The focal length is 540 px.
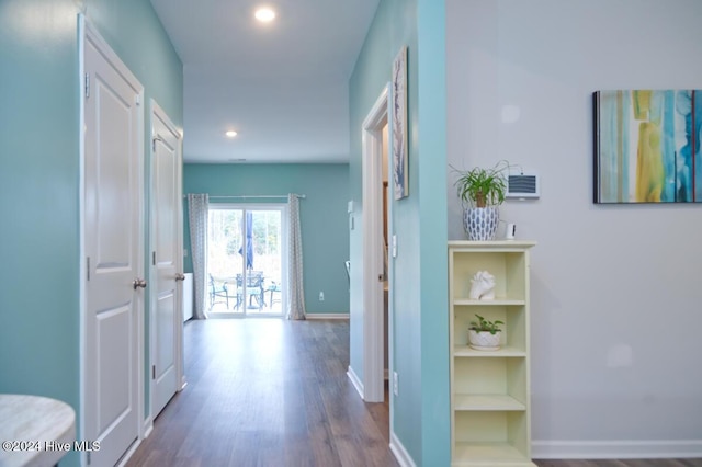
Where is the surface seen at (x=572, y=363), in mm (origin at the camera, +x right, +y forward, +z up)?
(1141, 2768, -671)

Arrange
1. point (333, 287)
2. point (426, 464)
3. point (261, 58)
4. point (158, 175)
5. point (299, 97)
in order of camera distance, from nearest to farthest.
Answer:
point (426, 464) < point (158, 175) < point (261, 58) < point (299, 97) < point (333, 287)

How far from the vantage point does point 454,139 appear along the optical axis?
2754mm

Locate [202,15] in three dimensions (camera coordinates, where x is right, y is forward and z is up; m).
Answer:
(-0.95, 3.43, 1.39)

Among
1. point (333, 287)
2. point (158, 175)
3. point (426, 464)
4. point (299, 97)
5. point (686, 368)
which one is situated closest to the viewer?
point (426, 464)

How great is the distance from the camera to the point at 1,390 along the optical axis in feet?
4.92

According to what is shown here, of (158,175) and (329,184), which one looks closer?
(158,175)

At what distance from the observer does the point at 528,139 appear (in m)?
2.80

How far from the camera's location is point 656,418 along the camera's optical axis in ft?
9.13

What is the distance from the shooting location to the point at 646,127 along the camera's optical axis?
2811 mm

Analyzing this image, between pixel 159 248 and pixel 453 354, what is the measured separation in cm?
209

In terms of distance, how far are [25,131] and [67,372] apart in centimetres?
89

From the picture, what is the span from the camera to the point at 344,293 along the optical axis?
9.05 metres

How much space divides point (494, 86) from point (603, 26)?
68 centimetres

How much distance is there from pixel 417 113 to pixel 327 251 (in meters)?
6.80

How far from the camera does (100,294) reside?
7.71 feet

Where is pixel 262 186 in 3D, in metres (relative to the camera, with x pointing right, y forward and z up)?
(-1.51, 9.15, 0.80)

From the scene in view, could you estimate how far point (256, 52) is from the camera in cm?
406

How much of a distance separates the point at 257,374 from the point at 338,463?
2184 millimetres

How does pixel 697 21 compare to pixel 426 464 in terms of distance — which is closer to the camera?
pixel 426 464

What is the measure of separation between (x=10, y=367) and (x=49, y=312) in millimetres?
301

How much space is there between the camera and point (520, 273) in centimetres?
251

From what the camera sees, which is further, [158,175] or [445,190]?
[158,175]
